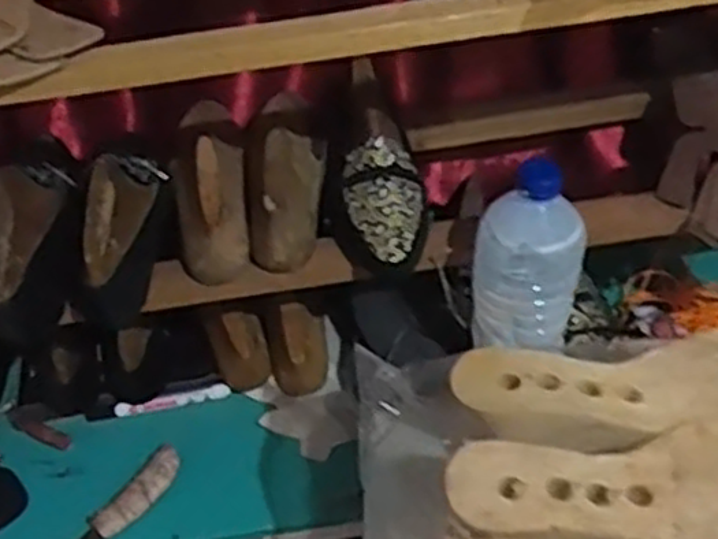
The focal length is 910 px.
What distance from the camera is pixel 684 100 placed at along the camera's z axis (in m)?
0.884

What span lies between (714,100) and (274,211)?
44.0cm

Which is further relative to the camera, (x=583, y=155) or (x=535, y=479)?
(x=583, y=155)

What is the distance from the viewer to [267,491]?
2.900 feet

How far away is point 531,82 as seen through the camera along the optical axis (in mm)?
990

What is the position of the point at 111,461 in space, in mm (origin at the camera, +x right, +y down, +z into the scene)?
(-246, 191, 896)

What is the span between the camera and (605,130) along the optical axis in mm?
1003

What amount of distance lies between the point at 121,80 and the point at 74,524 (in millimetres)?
450

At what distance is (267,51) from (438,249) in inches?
10.65

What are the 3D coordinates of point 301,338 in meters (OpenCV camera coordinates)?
(-0.058, 0.070, 0.927)

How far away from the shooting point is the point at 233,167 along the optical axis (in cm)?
81.1

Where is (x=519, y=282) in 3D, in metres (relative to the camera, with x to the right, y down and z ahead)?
(0.130, 0.011, 0.748)

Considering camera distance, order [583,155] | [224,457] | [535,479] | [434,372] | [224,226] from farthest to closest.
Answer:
1. [583,155]
2. [224,457]
3. [224,226]
4. [434,372]
5. [535,479]

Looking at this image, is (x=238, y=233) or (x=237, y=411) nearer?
(x=238, y=233)

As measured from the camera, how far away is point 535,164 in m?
0.718

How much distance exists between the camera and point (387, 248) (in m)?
0.760

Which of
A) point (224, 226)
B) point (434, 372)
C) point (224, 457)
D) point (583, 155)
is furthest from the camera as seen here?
point (583, 155)

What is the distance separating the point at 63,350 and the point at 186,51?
0.393 metres

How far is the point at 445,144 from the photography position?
3.073 ft

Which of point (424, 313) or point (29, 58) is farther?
point (424, 313)

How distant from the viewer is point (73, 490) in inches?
34.49

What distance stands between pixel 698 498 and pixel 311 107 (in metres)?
0.528

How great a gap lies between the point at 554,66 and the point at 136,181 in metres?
0.458
